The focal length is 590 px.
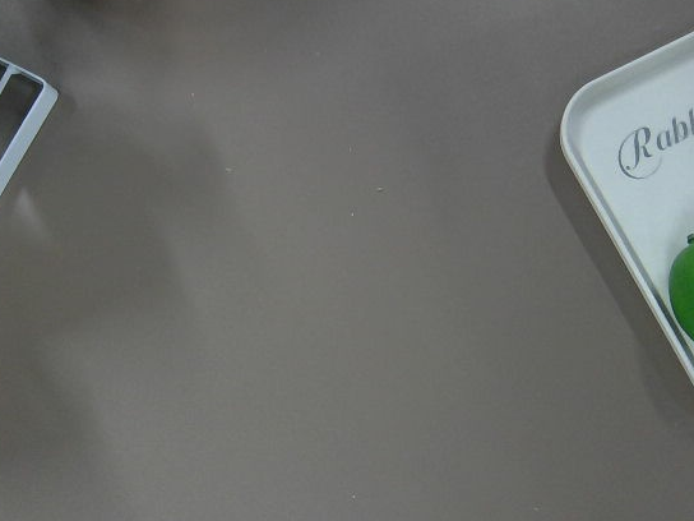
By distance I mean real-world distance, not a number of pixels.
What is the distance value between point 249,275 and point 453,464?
0.512 ft

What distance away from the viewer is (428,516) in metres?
0.32

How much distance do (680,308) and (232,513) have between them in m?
0.27

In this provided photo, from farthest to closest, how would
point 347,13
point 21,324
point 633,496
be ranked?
point 347,13, point 21,324, point 633,496

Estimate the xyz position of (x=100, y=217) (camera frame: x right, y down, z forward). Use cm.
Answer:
(-14.6, -2.5, 35.3)

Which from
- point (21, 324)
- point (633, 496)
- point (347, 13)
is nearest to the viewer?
point (633, 496)

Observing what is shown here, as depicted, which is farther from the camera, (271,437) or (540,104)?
(540,104)

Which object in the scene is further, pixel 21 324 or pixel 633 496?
pixel 21 324

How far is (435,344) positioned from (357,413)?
5.8cm

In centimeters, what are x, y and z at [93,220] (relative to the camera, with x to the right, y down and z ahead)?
(-15.0, -2.4, 35.3)

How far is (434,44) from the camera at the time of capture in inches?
14.28

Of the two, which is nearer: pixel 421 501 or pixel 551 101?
pixel 421 501

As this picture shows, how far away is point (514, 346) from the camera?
333 mm

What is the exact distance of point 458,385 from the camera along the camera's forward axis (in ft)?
1.09

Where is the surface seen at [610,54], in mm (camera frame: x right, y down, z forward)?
(158, -124, 358)

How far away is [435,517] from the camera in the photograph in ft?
1.05

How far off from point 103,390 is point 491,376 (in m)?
0.22

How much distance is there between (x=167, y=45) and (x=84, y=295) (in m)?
0.16

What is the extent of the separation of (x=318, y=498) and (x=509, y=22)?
301 millimetres

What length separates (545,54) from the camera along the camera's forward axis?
35.9cm

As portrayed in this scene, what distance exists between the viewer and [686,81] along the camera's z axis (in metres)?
0.35

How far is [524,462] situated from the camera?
32.4 cm

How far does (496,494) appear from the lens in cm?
32.1
